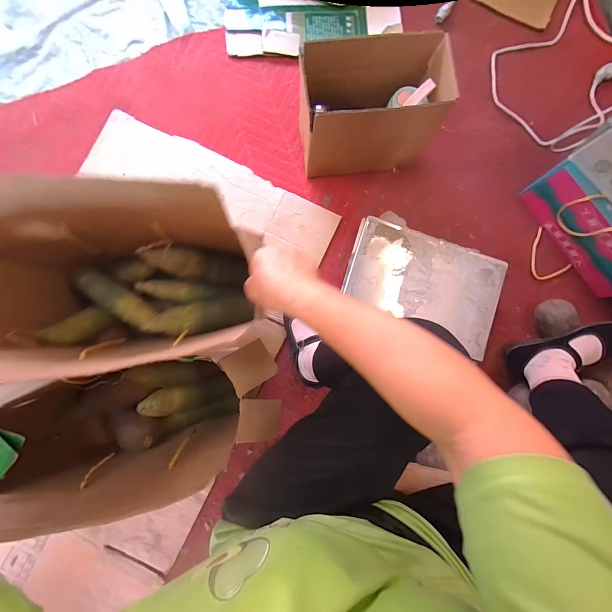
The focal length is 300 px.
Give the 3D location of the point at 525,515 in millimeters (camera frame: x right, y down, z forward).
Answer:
(114, 109, 154)

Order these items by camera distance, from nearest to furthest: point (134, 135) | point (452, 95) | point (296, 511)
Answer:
point (296, 511) < point (452, 95) < point (134, 135)

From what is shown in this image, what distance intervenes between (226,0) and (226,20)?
0.166 feet

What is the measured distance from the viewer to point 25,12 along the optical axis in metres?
0.769

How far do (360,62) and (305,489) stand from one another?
71.7 centimetres

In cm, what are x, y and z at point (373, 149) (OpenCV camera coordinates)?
(15.2, -35.5, 67.2)

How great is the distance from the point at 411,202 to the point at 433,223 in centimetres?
7.9

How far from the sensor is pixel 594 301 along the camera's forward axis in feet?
2.449

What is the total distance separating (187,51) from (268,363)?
0.841m

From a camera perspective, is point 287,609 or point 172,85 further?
point 172,85

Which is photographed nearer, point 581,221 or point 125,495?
point 125,495

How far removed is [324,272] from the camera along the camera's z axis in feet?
2.425

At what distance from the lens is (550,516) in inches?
5.87

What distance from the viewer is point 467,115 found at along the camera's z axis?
790 mm

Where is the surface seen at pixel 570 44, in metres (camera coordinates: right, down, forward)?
(0.725, -0.717, 0.812)

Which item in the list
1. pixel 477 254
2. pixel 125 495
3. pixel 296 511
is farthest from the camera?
pixel 477 254

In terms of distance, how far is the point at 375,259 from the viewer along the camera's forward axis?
2.129ft

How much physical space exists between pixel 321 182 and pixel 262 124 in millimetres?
216

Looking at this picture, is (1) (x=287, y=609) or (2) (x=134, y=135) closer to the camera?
(1) (x=287, y=609)

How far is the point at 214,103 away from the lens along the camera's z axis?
763 mm

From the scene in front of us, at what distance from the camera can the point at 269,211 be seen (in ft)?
2.430

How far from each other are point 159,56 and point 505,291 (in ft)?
3.557

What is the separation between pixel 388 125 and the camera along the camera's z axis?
59.9 centimetres
